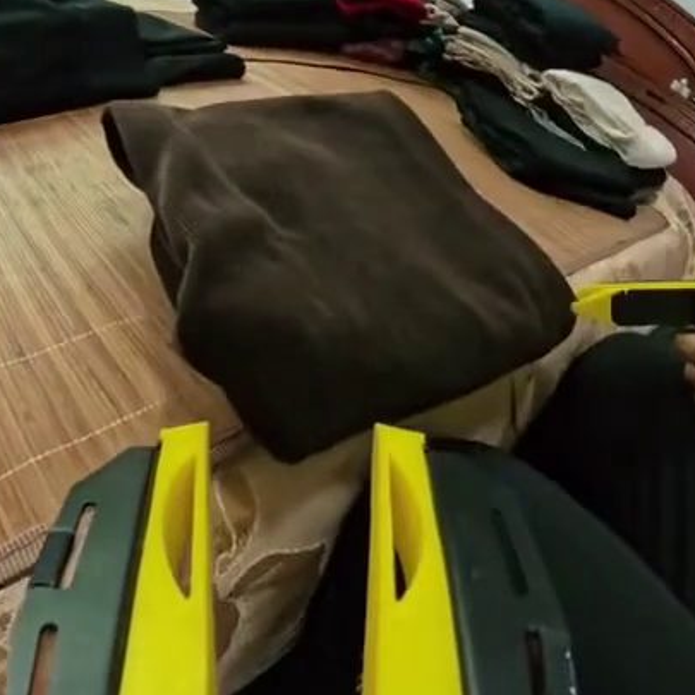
point <364, 206> distance from viewpoint: 14 inches
point <145, 656> depth: 2 inches
point <610, 57> rearward offset from point <71, 350>: 45 inches
point <417, 285> z distance from camera: 12 inches
sensor-to-point <241, 378> distance: 9 inches
lens-to-point <43, 199> distance: 14 inches
Euclidean distance point <43, 199> to point <364, 206>: 11 inches
line length point <417, 285> to point <71, 350>: 8 inches
